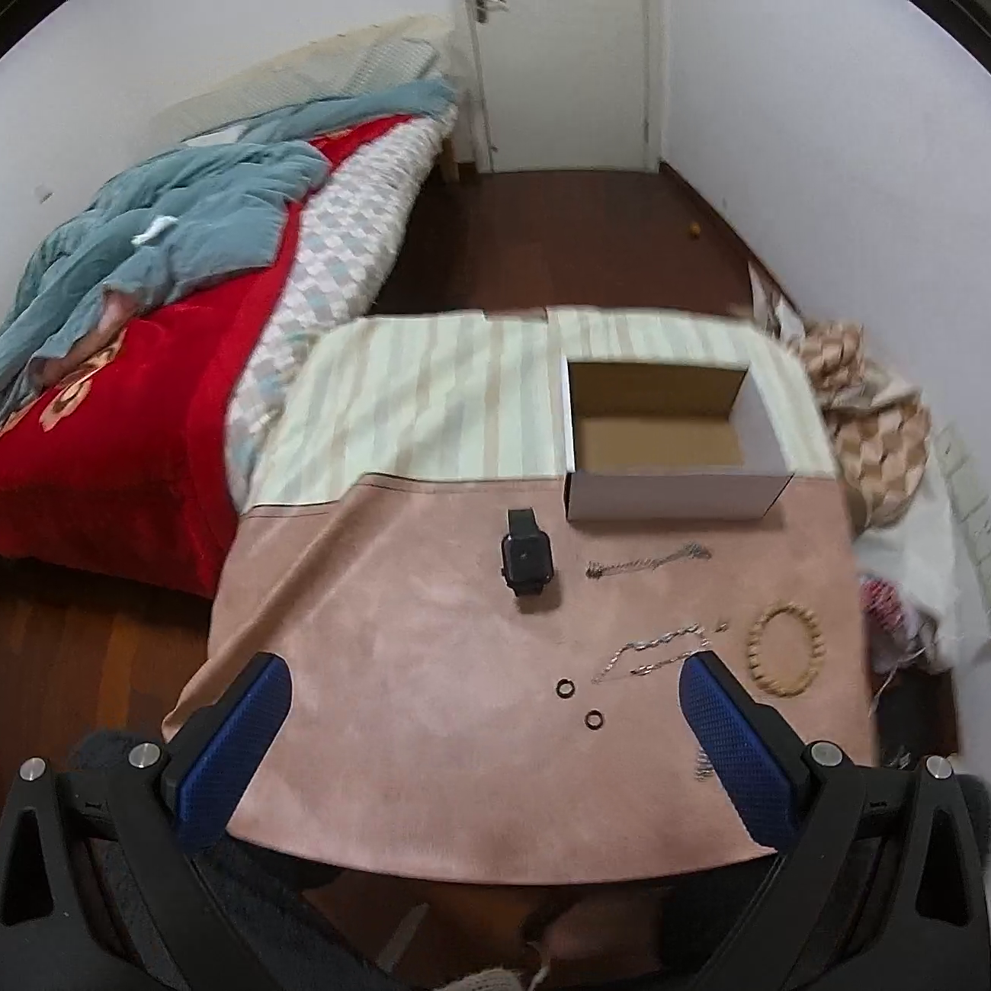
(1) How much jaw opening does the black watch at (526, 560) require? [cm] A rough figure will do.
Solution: 4 centimetres
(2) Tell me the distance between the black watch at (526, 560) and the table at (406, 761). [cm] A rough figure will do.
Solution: 17 centimetres
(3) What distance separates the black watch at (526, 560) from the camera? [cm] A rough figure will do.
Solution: 32 centimetres
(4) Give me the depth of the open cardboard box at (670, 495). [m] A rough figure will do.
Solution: 0.34 metres
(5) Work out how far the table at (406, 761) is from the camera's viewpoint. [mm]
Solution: 296 millimetres
